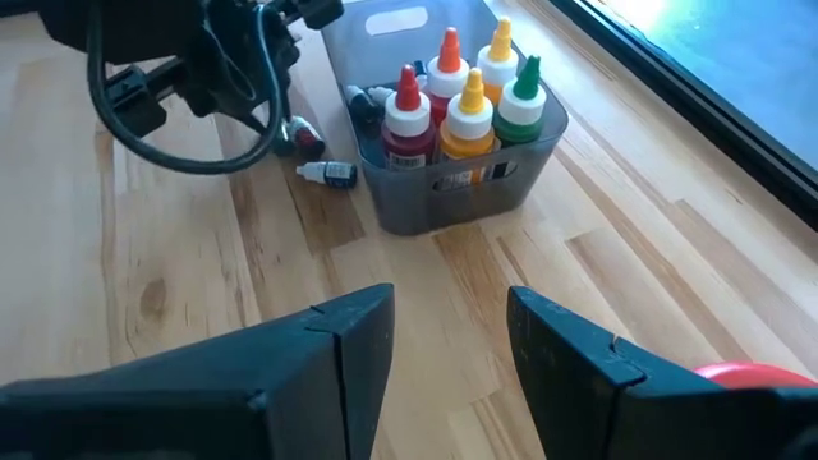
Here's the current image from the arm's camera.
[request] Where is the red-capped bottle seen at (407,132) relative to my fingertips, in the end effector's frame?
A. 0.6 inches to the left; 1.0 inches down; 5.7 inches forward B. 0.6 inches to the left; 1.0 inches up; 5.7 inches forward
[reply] B.
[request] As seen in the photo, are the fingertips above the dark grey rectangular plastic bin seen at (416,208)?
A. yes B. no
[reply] B.
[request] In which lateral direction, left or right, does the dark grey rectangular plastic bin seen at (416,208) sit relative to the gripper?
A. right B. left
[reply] B.
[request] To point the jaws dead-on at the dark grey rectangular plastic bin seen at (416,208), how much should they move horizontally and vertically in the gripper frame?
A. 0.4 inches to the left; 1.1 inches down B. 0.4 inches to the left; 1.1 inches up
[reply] A.
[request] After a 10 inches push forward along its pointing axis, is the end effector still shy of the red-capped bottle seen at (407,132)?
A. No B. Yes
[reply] A.
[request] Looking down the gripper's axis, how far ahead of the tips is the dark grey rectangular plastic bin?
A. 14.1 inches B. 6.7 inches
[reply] B.
